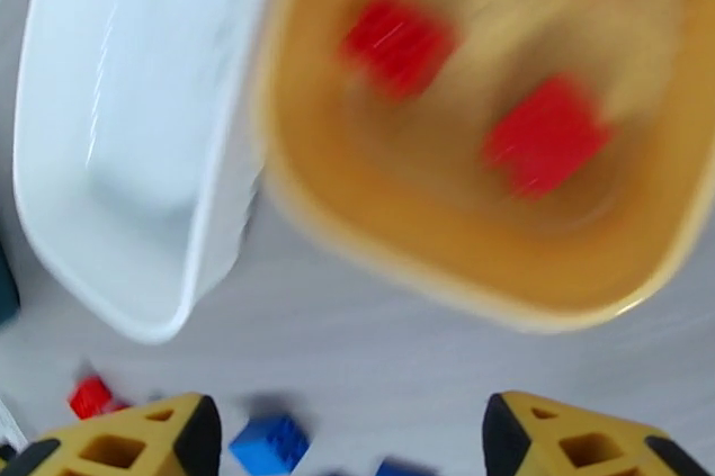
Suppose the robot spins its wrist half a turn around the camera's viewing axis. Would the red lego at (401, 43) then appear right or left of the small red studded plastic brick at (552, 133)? right
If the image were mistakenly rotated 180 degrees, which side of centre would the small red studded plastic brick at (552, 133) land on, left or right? left
